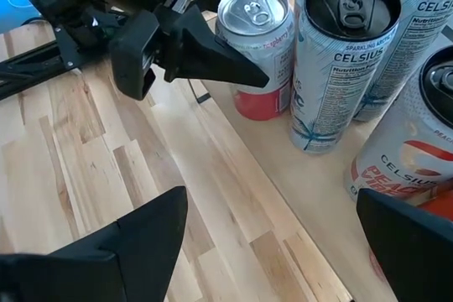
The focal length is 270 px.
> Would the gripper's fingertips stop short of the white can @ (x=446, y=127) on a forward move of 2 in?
No.
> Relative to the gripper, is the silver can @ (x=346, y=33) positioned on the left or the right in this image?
right
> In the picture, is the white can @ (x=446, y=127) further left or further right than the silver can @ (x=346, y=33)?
right
